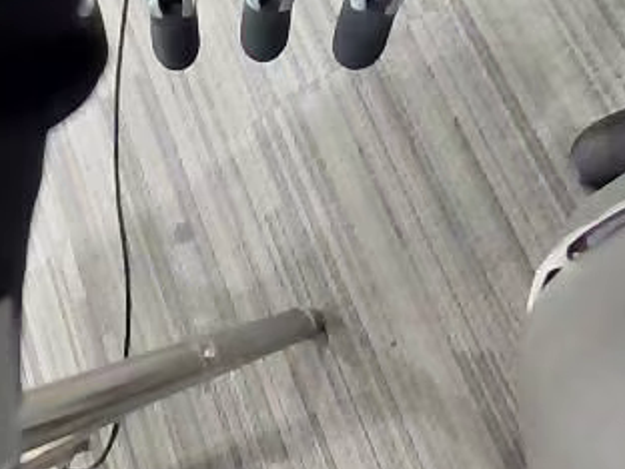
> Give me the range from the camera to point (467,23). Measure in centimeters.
Looks like 61.6cm.
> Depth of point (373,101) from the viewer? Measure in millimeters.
Estimated at 653mm.
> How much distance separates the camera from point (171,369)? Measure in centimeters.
47.2cm.
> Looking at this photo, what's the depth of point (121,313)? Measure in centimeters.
Its depth is about 78.9cm.
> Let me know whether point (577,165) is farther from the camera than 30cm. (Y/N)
Y
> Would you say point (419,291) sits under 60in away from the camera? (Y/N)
Y
